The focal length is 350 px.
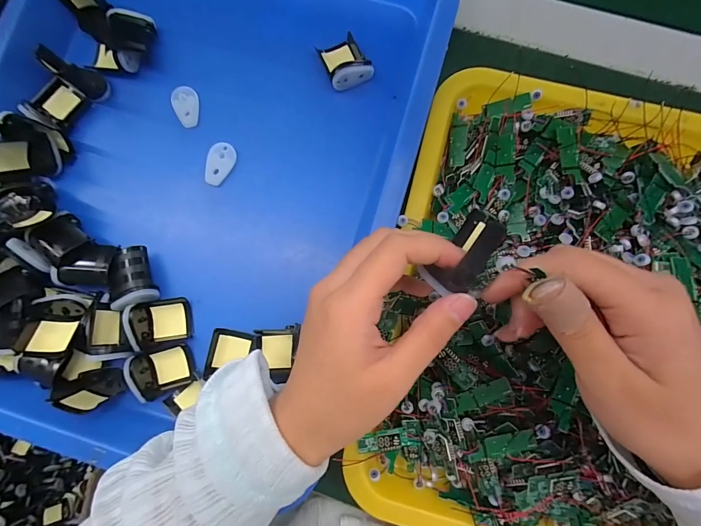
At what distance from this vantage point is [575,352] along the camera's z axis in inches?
5.73

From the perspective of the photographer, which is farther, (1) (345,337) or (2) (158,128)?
(2) (158,128)

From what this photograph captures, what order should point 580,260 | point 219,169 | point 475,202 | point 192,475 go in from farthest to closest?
point 219,169
point 475,202
point 192,475
point 580,260

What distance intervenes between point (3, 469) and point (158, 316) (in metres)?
0.750

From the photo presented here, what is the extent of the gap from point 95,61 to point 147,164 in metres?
0.105

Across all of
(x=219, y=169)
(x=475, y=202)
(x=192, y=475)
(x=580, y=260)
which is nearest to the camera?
(x=580, y=260)

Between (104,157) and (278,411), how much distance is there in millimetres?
272

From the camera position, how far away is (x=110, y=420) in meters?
0.249

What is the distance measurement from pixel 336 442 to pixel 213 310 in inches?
6.40

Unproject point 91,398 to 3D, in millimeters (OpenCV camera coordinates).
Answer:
(-188, 98, 251)

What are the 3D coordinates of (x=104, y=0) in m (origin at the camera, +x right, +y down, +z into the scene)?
(-0.205, -0.219, 0.289)

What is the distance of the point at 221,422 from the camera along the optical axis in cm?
18.1

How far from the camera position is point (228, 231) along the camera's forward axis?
0.946 ft

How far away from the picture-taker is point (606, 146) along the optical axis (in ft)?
0.846

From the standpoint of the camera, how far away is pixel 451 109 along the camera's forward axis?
0.269 meters

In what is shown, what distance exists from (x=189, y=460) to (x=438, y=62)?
303 millimetres

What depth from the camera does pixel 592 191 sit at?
0.250 m

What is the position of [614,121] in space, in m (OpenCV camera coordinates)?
(0.198, -0.106, 0.260)

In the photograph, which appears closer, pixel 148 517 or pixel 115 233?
pixel 148 517

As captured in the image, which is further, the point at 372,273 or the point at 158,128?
the point at 158,128

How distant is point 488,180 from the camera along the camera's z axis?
10.29 inches

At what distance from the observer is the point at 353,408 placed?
0.516 ft

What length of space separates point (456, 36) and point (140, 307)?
0.341 meters
